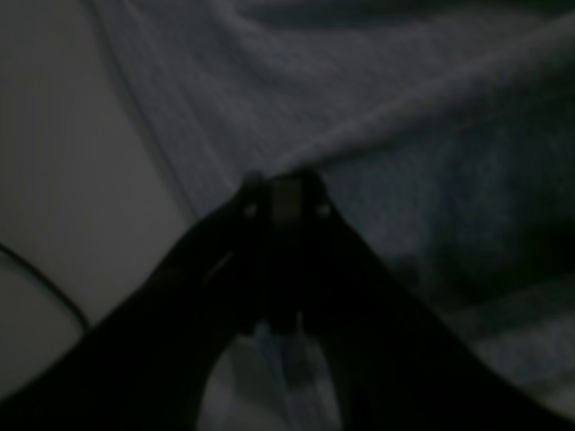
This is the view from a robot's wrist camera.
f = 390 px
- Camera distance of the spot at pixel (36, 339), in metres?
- That's 0.186 metres.
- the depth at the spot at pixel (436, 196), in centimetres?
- The depth is 13.9 centimetres.
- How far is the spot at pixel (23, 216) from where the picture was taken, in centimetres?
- Close to 20.1 centimetres.
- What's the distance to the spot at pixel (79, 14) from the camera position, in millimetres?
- About 208 millimetres.
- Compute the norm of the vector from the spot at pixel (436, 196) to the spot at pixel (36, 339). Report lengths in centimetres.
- About 19.4 centimetres.
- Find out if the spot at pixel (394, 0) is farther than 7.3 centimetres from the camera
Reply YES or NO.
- YES
